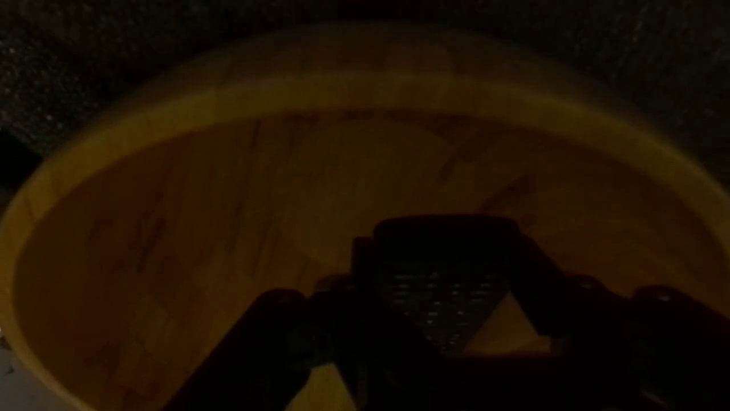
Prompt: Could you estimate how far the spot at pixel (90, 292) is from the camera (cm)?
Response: 18.5cm

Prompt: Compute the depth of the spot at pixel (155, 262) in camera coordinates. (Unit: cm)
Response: 21.1cm

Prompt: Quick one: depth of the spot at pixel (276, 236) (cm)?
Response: 25.7cm

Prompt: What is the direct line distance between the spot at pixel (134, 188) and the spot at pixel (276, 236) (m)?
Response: 0.097m

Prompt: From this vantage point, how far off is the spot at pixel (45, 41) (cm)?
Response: 15.0cm

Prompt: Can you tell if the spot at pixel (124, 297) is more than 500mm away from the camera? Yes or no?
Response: No

